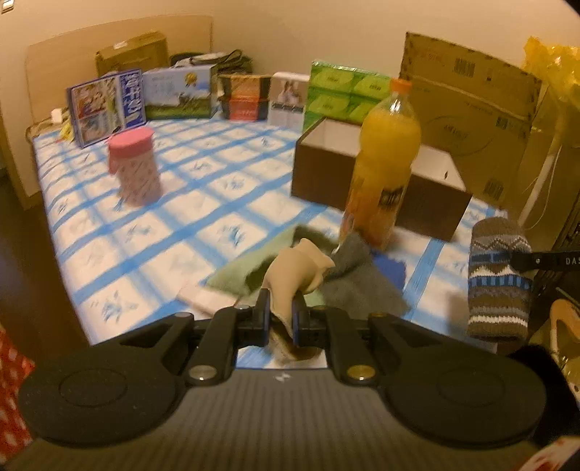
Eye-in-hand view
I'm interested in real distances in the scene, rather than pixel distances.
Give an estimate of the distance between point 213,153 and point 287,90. 34.7 cm
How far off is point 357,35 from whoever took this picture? 106.6 cm
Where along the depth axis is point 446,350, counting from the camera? 6.2 cm
